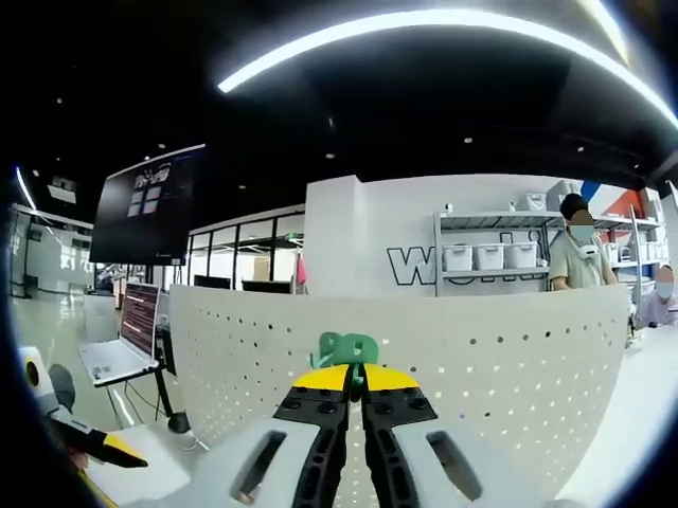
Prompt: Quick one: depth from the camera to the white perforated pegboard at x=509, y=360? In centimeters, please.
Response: 14.5 cm

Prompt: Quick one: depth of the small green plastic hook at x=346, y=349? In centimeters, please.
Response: 12.4 cm

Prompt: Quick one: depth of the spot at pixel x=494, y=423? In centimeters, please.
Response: 13.8 cm

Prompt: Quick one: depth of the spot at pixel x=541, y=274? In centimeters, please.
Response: 190.1 cm

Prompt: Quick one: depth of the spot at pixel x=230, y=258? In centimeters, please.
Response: 434.6 cm

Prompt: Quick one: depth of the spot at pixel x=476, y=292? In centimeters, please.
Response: 218.7 cm

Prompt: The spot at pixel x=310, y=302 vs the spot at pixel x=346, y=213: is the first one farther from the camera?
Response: no

